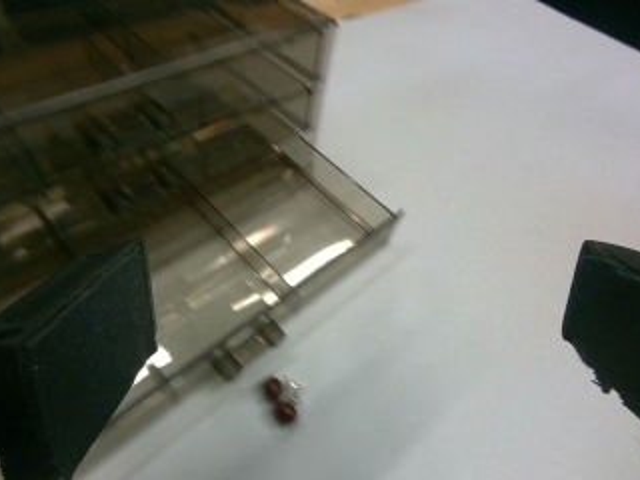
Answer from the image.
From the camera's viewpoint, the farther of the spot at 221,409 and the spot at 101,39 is the spot at 101,39.
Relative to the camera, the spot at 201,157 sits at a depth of 0.216 m.
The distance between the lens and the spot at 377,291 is 0.248 m.
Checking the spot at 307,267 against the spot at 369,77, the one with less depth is the spot at 307,267.
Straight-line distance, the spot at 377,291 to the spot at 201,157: 0.120 m.
